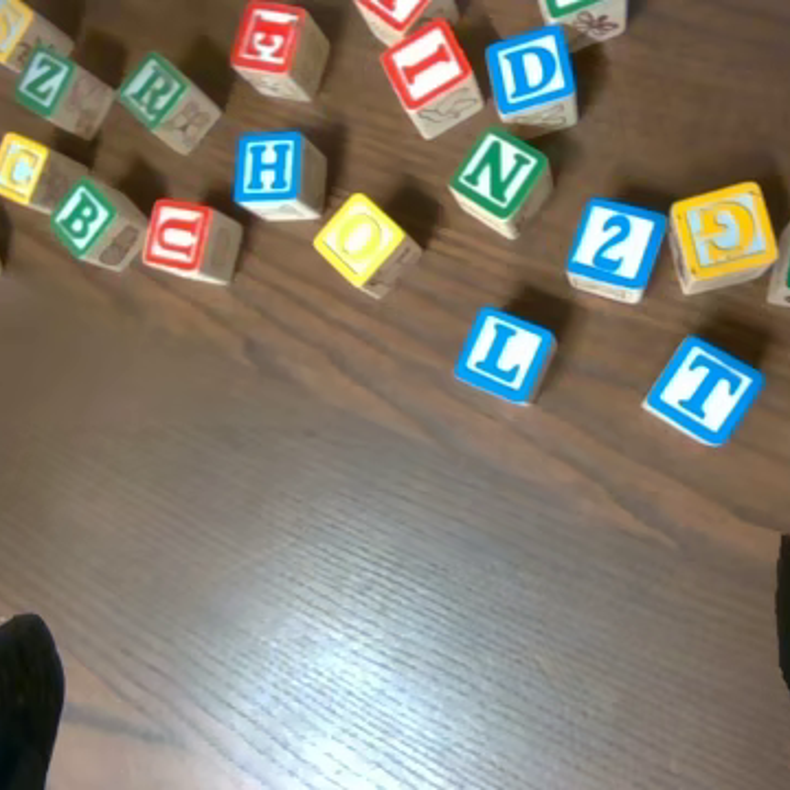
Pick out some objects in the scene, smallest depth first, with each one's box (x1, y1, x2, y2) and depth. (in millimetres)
wooden letter block: [669, 182, 779, 296], 254 mm
wooden letter block: [566, 198, 667, 303], 265 mm
wooden letter block: [454, 307, 555, 406], 274 mm
wooden letter block: [487, 26, 577, 138], 276 mm
wooden letter block: [450, 127, 553, 239], 278 mm
wooden letter block: [382, 20, 485, 140], 288 mm
wooden letter block: [314, 193, 421, 298], 294 mm
wooden letter block: [230, 0, 329, 101], 309 mm
wooden letter block: [143, 200, 244, 285], 316 mm
wooden letter block: [119, 53, 222, 156], 326 mm
wooden letter block: [53, 176, 147, 272], 332 mm

